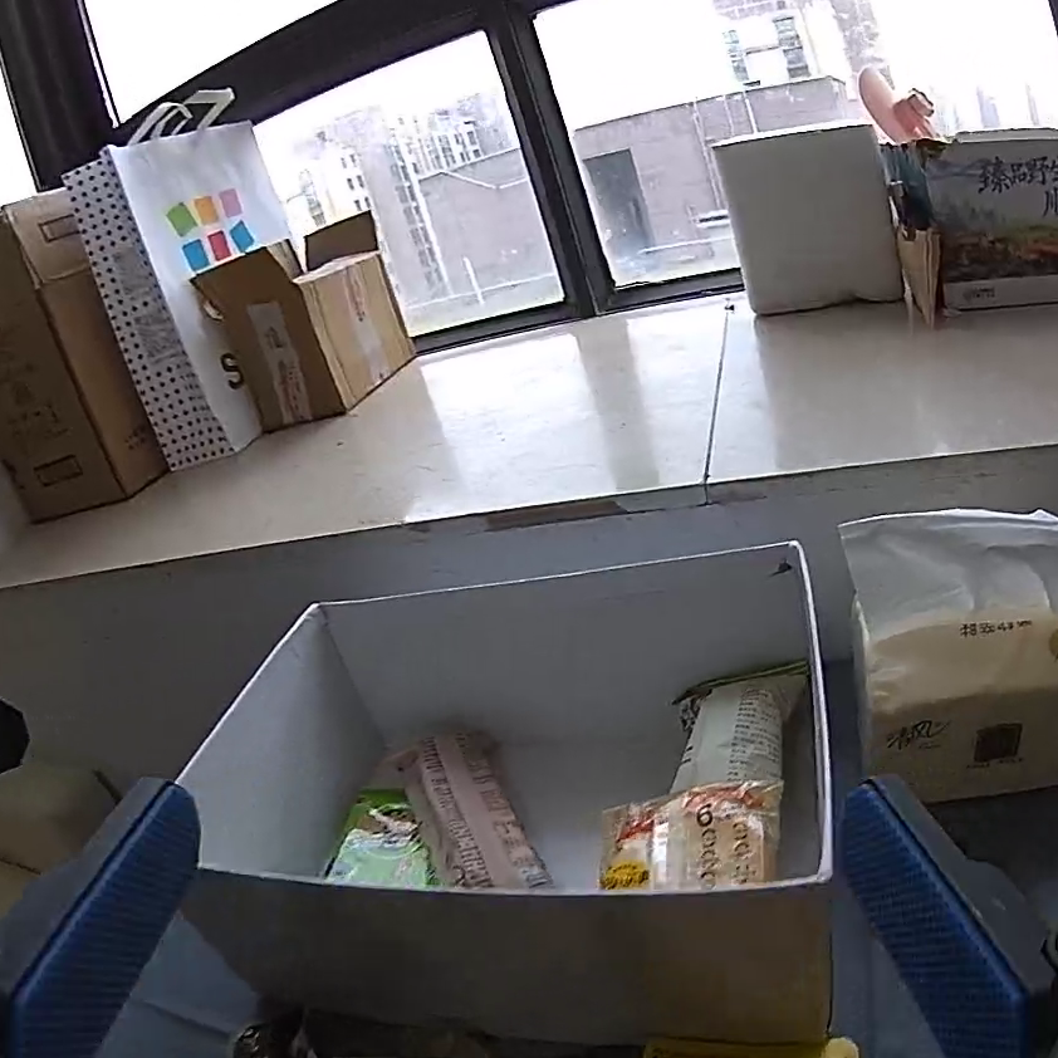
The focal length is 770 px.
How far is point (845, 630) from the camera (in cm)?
44.6
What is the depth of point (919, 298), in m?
0.594
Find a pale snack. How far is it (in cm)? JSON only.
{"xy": [479, 847], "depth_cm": 36.3}
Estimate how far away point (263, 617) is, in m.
0.595
